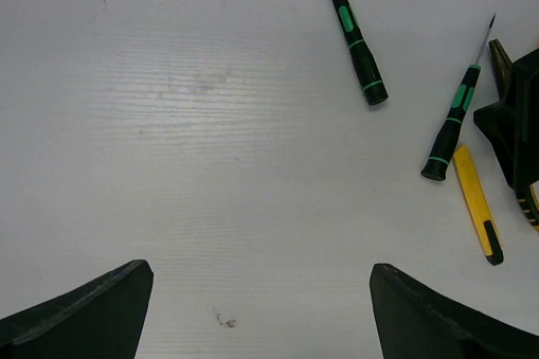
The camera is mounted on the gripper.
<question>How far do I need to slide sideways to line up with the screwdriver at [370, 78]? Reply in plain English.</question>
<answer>Roughly 0.08 m right.</answer>
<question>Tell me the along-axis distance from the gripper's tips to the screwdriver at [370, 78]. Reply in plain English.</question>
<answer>0.20 m ahead.</answer>
